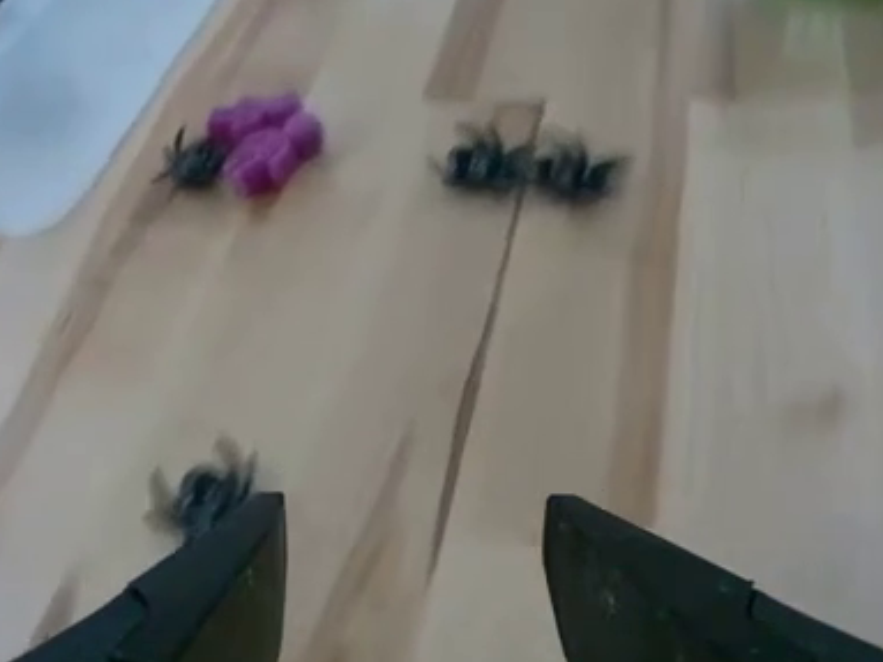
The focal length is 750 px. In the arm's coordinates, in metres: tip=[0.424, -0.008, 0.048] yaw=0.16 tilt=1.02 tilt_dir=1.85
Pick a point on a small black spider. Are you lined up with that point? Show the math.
Small black spider: at (192, 160)
Going straight down, the gripper lands at: (448, 649)
Error right in the picture ≈ -0.075 m
Error up in the picture ≈ 0.171 m
Picture right, in the arm's axes = (cos(yaw), sin(yaw)) = (cos(0.16), sin(0.16)) = (0.987, 0.159)
Picture up, in the arm's axes = (-sin(yaw), cos(yaw)) = (-0.159, 0.987)
Move = error right × picture right + error up × picture up = -0.075 × (0.987, 0.159) + 0.171 × (-0.159, 0.987) = (-0.101, 0.157) m
Goal = tip + move = (0.424, -0.008) + (-0.101, 0.157) = (0.323, 0.149) m
Distance to move = √((-0.101)² + 0.157²) = 0.187 m
Lined up (within 0.02 m)? 0.187 ≥ 0.02, so no
